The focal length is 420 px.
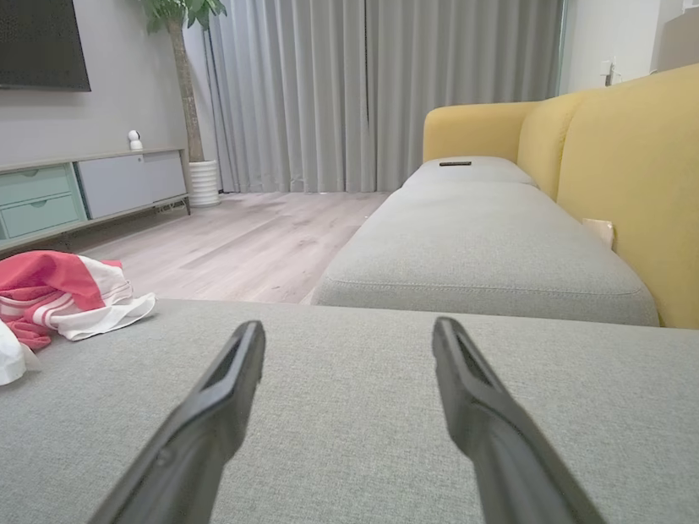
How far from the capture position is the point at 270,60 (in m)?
3.909

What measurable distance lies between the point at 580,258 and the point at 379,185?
336.6 centimetres

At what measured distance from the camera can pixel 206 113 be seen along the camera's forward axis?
4024mm

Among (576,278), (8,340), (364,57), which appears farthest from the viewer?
(364,57)

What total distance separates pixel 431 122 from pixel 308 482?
2971 mm

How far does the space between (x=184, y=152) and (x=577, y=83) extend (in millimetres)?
2756

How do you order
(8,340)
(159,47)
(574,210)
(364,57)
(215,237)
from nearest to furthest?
1. (8,340)
2. (574,210)
3. (215,237)
4. (159,47)
5. (364,57)

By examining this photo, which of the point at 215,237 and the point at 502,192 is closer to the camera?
the point at 502,192

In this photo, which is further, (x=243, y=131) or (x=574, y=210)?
(x=243, y=131)

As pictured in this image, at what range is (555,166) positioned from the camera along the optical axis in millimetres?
1611

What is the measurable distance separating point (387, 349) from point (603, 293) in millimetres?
439

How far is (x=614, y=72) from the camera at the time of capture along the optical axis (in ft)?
6.654

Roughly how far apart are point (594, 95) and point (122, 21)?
3.146m

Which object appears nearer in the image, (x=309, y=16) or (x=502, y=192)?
(x=502, y=192)

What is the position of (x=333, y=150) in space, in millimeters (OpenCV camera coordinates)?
(-153, -1038, 4018)

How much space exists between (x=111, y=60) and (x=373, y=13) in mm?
2066

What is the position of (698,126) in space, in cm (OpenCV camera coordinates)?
(52.1, -20.3, 63.0)

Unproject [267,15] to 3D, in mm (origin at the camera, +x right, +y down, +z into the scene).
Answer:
(-720, -2154, 3801)

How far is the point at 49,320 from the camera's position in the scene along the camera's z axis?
1.456 ft

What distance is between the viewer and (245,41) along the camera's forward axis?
3.904m

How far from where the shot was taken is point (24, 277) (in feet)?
1.547

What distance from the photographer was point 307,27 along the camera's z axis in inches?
147.82

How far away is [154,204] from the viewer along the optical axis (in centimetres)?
289.2
